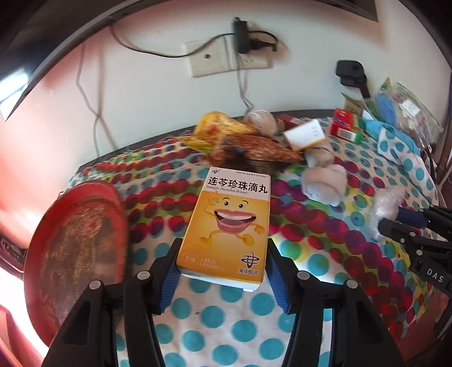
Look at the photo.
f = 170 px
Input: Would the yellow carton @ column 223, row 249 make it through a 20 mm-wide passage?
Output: No.
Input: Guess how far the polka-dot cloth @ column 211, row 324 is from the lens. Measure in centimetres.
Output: That's 13.8 cm.
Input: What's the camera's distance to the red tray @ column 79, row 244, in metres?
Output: The red tray @ column 79, row 244 sits about 0.220 m away.
